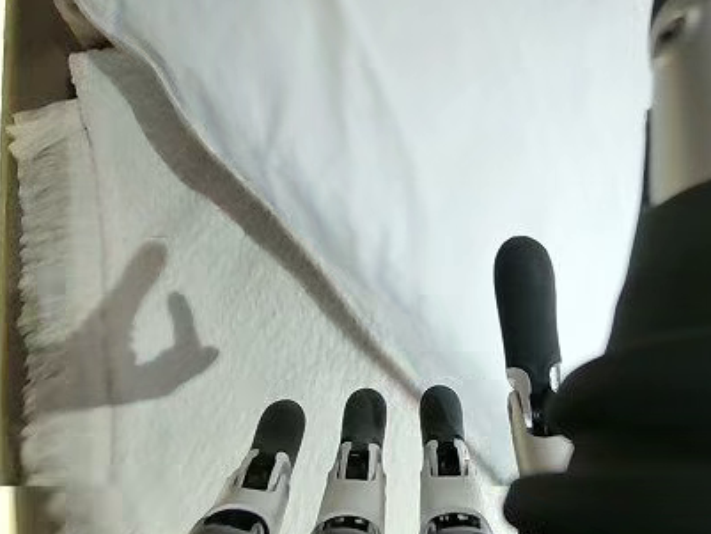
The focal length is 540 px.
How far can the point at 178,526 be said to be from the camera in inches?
12.62

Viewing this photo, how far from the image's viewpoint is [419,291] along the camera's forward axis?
1.033 ft

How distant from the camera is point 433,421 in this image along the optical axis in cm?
13.1

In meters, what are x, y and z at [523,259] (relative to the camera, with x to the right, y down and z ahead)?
(0.035, -0.001, 0.110)

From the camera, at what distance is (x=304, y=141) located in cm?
32.2

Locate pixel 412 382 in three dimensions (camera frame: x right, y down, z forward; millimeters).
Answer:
(35, 71, 326)

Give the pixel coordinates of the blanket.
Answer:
(160, 300)

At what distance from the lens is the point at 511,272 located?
0.111 metres

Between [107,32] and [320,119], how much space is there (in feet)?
0.524

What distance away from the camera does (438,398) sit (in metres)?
0.138

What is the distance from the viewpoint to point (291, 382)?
0.329 metres

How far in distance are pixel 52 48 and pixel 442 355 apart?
388 mm

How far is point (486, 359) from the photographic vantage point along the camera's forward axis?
317 millimetres

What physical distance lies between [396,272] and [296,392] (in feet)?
0.310
